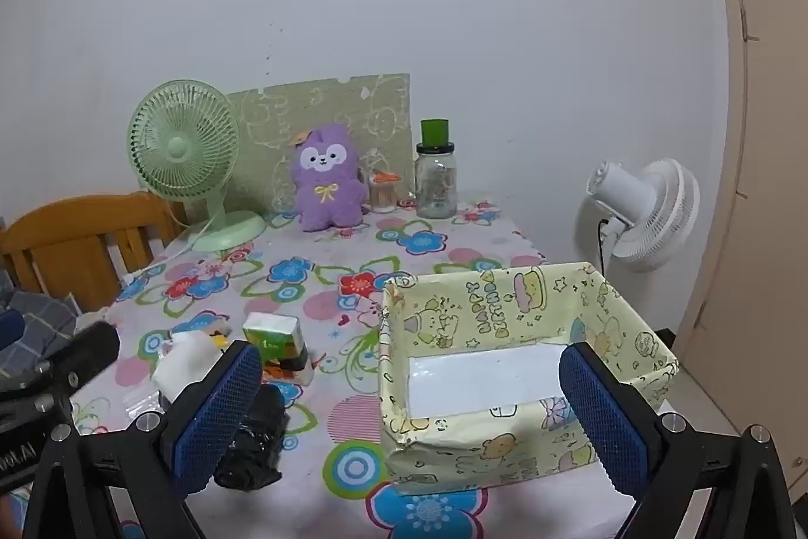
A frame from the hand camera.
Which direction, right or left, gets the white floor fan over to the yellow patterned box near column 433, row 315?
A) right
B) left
B
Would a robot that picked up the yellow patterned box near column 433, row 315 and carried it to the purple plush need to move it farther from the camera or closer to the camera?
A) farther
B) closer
A
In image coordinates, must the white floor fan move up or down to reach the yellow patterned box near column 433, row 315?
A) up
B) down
B
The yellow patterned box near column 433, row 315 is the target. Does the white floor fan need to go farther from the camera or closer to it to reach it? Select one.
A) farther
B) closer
B
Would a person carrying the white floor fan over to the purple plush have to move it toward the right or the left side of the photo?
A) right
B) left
B
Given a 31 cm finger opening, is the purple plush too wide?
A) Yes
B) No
B
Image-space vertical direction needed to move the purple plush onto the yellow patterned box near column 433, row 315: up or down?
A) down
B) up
A
